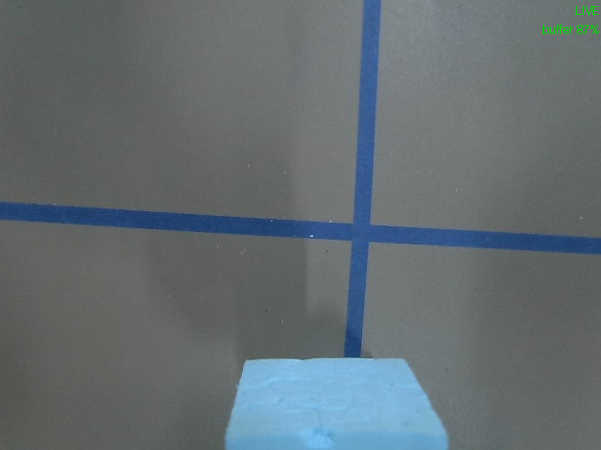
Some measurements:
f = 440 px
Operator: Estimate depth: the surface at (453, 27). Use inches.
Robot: 10.0
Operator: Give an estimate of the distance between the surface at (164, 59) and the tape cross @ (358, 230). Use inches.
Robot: 5.7
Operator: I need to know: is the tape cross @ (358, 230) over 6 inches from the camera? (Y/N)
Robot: Y
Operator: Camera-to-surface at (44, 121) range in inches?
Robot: 9.5
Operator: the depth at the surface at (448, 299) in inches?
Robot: 10.3
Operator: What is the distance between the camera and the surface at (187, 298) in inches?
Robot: 9.9
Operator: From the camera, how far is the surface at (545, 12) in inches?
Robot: 10.1
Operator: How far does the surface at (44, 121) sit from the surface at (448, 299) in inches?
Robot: 9.8
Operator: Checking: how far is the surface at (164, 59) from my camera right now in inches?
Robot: 9.6
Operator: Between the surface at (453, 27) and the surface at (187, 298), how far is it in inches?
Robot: 8.5
